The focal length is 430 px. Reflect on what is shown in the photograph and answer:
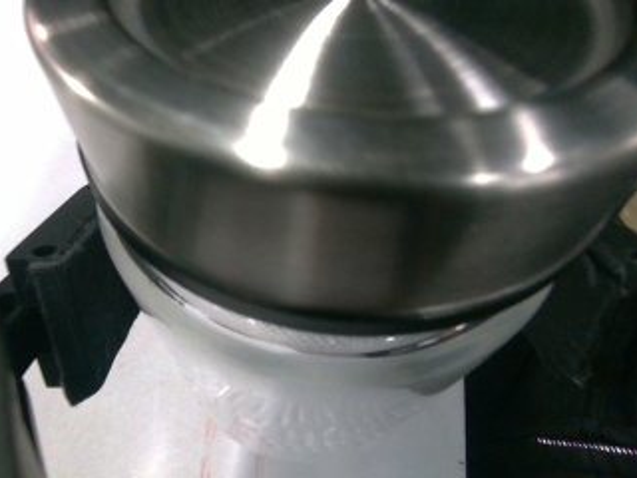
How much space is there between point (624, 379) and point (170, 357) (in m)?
0.18

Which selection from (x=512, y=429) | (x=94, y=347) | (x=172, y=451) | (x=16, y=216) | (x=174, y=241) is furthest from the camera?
(x=16, y=216)

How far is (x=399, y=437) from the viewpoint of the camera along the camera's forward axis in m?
0.20

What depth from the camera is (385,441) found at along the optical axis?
19.4 cm

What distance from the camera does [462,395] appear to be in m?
0.21

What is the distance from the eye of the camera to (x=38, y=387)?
18.5 centimetres

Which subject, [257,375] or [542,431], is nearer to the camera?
[257,375]

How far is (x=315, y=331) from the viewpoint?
0.06 meters

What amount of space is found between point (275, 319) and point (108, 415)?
16.4cm

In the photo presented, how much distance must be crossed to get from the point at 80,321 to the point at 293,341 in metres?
0.04

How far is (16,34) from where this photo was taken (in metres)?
0.33

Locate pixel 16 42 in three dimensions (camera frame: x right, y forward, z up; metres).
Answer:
(-0.236, 0.321, 0.154)

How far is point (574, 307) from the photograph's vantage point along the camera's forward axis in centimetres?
8.0

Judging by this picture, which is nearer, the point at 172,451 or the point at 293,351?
the point at 293,351

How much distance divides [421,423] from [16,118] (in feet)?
1.01

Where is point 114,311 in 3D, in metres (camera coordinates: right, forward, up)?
(-0.041, 0.084, -0.015)

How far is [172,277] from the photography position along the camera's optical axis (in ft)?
0.20
